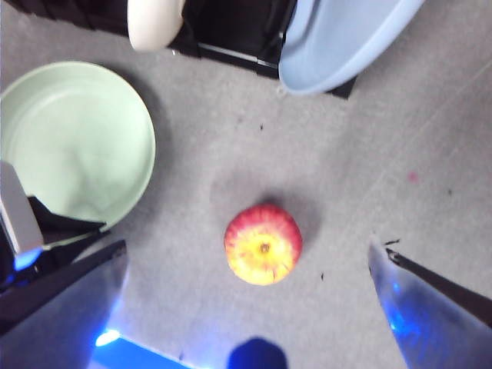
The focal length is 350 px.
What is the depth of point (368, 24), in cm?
23.4
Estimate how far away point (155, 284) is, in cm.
36.3
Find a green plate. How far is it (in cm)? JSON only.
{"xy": [79, 140], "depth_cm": 38.6}
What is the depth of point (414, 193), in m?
0.342
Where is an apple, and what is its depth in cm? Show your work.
Position in the image: (264, 238)
Endpoints: (253, 206), (273, 283)
Apparent size = √((273 - 253)² + (283 - 206)²) = 80 px
Physical size ≈ 6.8 cm
Distance from the camera = focal length × physical size / apparent size = 350 × 6.8 / 80 = 29.8 cm
